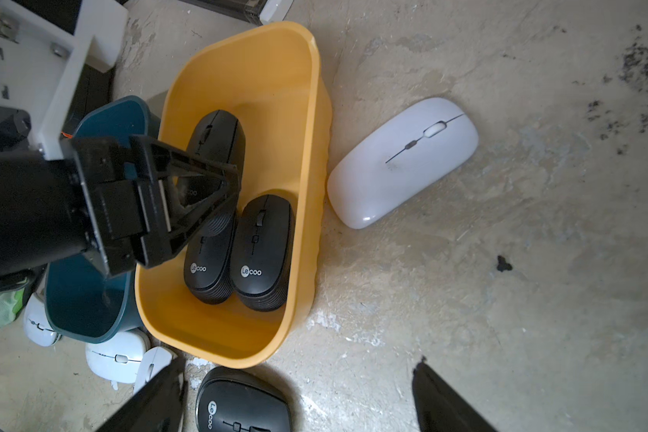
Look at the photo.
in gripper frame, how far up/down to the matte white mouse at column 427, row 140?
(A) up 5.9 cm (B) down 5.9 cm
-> A
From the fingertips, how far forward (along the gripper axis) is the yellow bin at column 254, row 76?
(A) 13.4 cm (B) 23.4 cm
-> B
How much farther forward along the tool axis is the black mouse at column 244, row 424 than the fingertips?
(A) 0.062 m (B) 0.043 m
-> A
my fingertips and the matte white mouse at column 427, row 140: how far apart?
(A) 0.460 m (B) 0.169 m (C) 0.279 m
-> B
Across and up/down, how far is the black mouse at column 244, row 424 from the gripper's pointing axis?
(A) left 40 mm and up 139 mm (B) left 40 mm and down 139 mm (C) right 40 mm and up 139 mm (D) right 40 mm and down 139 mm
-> B
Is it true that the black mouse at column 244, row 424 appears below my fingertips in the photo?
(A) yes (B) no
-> A
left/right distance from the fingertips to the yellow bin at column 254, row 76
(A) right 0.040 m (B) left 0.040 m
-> B
